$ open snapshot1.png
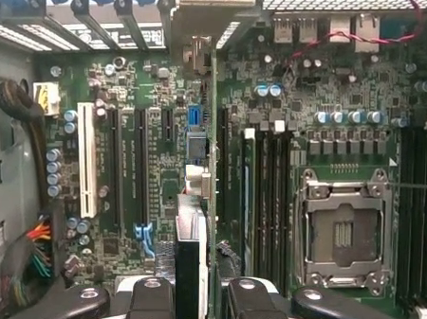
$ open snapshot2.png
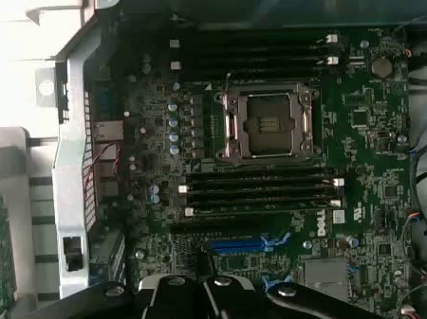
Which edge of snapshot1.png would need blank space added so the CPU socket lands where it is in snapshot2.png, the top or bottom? Bottom
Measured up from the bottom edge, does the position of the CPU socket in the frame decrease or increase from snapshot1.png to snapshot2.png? Increase
